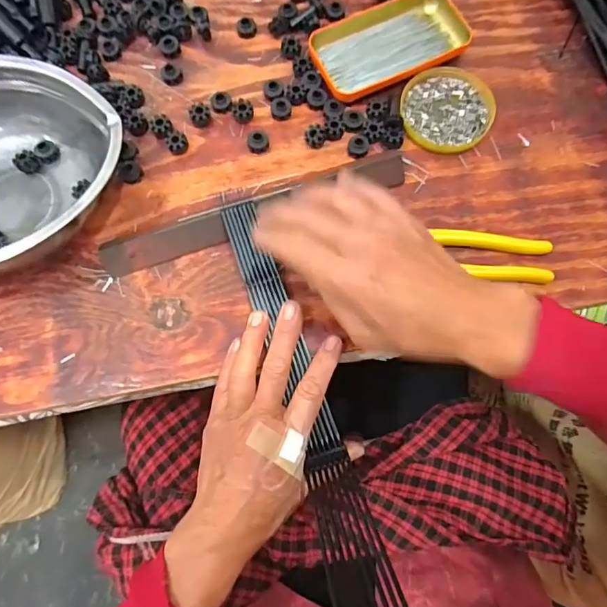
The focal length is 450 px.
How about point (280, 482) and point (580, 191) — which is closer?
point (280, 482)

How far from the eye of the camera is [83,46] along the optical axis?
0.440 metres

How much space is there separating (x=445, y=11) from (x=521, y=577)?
0.553 metres

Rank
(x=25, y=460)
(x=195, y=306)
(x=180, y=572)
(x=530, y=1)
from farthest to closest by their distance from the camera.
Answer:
(x=25, y=460) > (x=530, y=1) > (x=195, y=306) > (x=180, y=572)

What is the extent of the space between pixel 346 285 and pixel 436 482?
0.854 ft

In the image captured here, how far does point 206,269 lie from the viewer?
382 mm

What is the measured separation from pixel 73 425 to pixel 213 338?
0.915 metres

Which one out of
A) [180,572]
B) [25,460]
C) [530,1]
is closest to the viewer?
[180,572]

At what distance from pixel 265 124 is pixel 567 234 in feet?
0.940

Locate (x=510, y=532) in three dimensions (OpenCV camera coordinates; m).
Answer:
(0.195, 0.216, 0.412)

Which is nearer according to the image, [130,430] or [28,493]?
[130,430]

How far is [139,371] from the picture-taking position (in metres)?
0.360

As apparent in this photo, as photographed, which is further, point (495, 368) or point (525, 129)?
point (525, 129)

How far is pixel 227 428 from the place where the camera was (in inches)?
12.76

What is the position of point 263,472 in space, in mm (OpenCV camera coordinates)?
(-28, 118, 309)

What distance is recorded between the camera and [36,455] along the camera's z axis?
98.0 cm

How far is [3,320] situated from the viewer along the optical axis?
14.74 inches

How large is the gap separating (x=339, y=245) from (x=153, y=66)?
0.309m

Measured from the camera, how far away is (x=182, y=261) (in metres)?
0.384

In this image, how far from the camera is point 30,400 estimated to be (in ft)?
1.166

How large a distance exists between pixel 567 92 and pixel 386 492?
1.375ft

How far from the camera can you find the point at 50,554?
3.387ft

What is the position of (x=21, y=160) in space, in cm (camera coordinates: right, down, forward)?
(-24.7, -12.6, 40.2)
